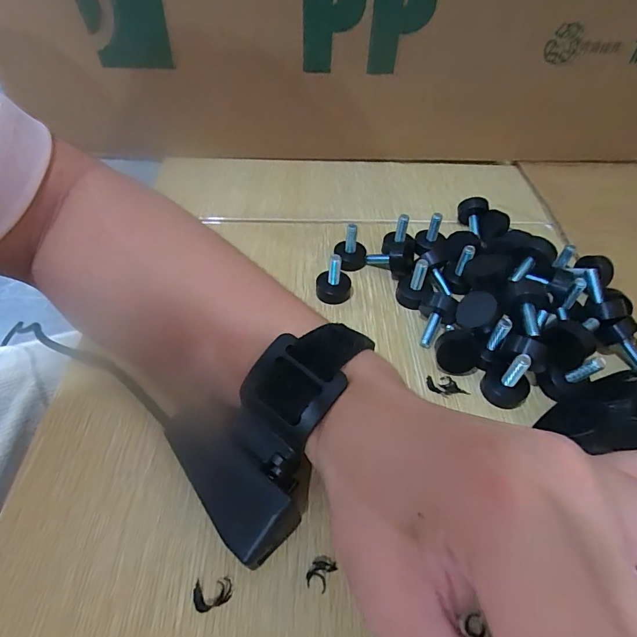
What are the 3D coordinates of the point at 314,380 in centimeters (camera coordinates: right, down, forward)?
(-0.2, 2.5, 15.7)

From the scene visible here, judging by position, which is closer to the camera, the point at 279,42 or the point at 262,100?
the point at 279,42

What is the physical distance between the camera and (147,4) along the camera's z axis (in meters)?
0.31

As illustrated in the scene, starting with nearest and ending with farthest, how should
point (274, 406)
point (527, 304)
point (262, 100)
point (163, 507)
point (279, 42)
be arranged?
point (274, 406)
point (163, 507)
point (527, 304)
point (279, 42)
point (262, 100)

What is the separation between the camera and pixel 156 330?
203mm

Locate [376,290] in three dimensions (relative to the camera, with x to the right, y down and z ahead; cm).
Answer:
(4.2, -2.0, 28.8)

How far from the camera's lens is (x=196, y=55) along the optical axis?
37.4 centimetres

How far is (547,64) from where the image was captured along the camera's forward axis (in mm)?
352

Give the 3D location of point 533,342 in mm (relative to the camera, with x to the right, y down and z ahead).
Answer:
(118, 13, 218)

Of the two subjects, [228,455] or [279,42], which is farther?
[279,42]

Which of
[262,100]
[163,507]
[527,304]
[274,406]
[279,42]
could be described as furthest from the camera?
[262,100]

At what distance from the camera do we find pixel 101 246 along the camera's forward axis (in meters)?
0.21

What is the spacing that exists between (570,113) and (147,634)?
53.6cm

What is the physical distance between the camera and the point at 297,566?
0.17 metres

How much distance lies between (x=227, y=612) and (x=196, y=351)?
10.9 centimetres

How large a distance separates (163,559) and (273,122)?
1.181 ft

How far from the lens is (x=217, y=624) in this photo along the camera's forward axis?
15.9cm

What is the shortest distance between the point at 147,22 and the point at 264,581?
40.0 cm

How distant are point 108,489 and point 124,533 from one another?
2.3 centimetres

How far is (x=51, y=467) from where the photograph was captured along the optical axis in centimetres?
19.8

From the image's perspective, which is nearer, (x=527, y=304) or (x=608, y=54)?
(x=527, y=304)

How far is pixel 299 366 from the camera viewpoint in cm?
16.0

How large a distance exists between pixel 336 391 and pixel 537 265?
0.18 metres
